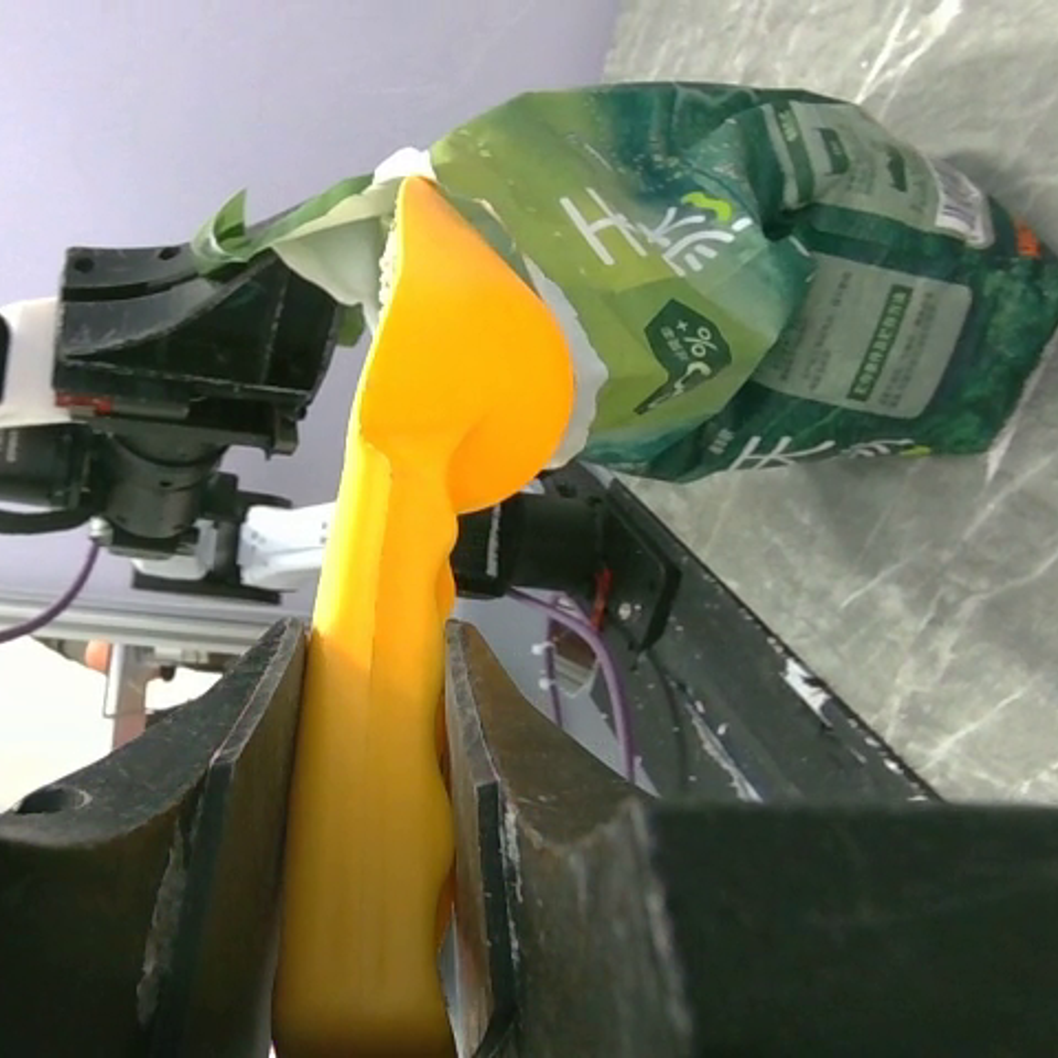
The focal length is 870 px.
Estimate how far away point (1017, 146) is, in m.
0.30
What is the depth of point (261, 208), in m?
0.74
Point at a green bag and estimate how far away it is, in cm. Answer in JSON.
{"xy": [776, 287], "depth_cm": 25.9}
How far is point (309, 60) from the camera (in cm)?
69.9
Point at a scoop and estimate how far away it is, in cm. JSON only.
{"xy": [463, 402], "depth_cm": 17.8}
